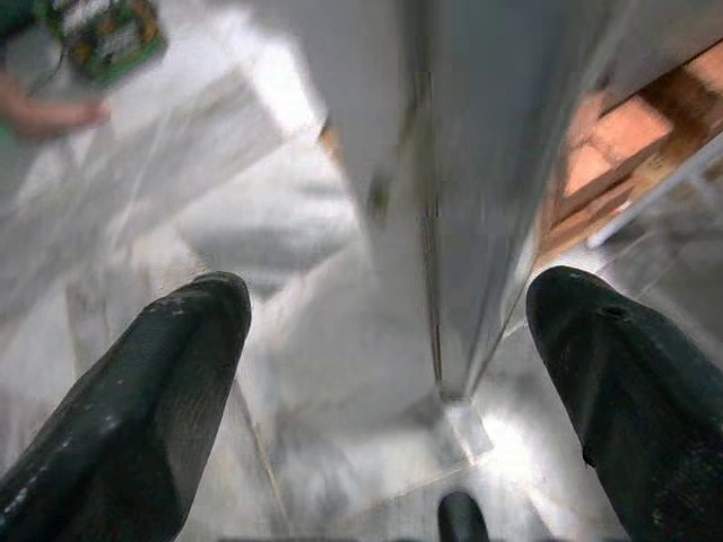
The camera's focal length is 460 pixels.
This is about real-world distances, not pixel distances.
[INFO] straight-line distance pixel (260, 113) to pixel (382, 386): 0.661 meters
[INFO] straight-line distance pixel (97, 229) to pixel (139, 293): 0.204 meters
[INFO] straight-line distance pixel (44, 308) to pixel (292, 199): 0.556 meters
[INFO] estimated depth of pixel (382, 386): 0.748 meters
[INFO] distance camera to pixel (139, 293): 0.908 meters
